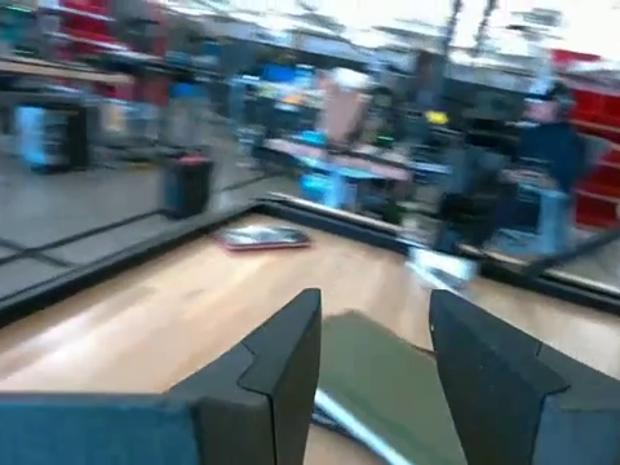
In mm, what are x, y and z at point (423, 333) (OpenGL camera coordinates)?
(136, -121, -492)

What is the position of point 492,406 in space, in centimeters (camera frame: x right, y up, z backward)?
(3.2, -3.0, -7.0)

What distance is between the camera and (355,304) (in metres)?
0.534

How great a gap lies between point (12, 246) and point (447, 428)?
248.8cm

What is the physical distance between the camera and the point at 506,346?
2.77 inches

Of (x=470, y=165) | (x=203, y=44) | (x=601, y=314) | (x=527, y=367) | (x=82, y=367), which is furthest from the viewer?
(x=203, y=44)

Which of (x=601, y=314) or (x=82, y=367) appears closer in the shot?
(x=82, y=367)

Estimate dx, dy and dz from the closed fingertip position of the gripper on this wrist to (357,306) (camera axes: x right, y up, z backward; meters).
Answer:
(0.043, -0.074, -0.418)

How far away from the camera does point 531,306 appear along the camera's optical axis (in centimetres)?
62.6

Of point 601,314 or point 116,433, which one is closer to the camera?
point 116,433

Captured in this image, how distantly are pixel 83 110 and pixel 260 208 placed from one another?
10.759ft

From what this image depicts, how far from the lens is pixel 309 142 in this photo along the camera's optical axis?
2.397 metres

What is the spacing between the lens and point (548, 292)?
2.247 feet

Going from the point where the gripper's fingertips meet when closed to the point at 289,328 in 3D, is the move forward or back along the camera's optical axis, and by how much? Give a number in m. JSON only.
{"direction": "back", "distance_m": 0.028}

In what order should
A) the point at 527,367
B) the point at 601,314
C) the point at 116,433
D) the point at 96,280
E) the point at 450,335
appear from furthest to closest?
the point at 601,314 → the point at 96,280 → the point at 450,335 → the point at 527,367 → the point at 116,433

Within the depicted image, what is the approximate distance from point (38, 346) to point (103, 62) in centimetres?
407.8

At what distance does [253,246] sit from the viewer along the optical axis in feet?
2.142

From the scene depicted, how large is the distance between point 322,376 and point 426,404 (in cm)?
8.8

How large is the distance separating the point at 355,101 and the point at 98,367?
231.3 cm

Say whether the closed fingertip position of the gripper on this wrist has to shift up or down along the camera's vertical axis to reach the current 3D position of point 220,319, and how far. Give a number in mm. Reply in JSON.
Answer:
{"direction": "down", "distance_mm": 72}

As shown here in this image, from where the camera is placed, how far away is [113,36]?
12.393 feet

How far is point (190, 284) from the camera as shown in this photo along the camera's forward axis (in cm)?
50.7

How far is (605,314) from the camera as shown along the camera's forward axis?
25.64 inches

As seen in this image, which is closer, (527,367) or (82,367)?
(527,367)

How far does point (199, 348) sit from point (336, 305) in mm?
185

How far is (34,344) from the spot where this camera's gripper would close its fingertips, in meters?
0.364

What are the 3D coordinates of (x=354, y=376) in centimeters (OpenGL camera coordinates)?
(3.8, -12.2, -35.1)
